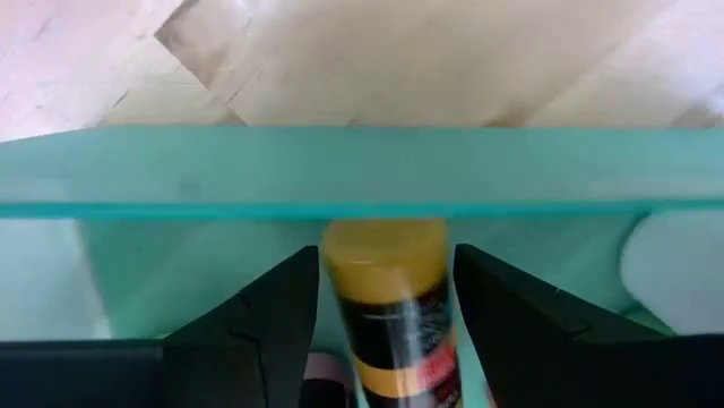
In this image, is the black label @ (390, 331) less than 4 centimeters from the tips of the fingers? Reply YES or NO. YES.
